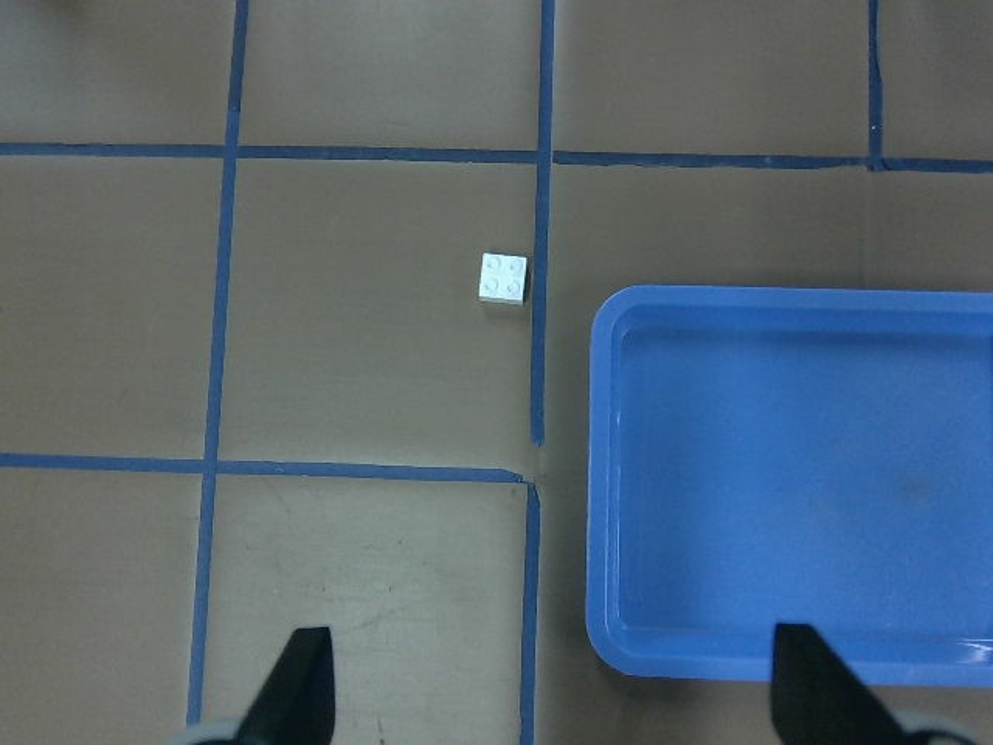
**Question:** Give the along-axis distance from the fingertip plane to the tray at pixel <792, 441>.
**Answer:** 0.358 m.

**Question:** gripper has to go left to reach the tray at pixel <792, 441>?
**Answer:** No.

